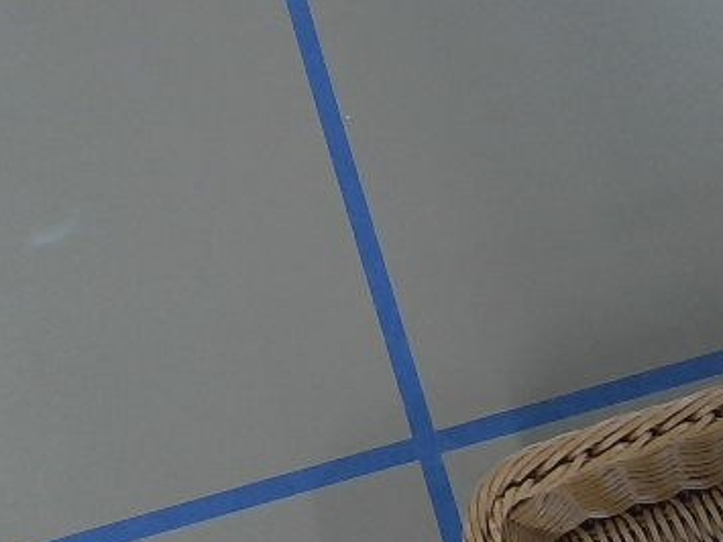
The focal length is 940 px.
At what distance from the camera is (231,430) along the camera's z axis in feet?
1.386

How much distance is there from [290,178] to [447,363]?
0.116 meters

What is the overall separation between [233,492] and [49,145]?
0.626ft

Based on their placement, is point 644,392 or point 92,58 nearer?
point 644,392

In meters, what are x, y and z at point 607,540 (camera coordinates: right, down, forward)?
(0.101, 0.111, 0.382)

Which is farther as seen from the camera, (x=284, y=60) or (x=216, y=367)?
(x=284, y=60)

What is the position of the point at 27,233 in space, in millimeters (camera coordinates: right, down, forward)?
(-159, -18, 452)

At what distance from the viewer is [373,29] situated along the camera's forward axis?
0.470 metres

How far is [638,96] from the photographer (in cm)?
45.4

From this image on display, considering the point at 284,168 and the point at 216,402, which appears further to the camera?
the point at 284,168

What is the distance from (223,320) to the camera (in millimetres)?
436

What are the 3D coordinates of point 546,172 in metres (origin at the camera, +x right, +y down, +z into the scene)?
(0.087, -0.046, 0.446)

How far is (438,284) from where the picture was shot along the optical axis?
435 mm

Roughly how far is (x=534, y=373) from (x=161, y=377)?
6.66 inches

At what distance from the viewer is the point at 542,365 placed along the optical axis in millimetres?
422

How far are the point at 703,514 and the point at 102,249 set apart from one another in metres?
0.292

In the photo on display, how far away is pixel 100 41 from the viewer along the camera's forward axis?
47.6 cm

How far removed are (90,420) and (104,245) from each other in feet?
0.272

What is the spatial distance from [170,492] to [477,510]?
5.87 inches

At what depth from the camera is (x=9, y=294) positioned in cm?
44.5

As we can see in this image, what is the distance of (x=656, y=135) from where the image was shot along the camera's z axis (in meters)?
0.448
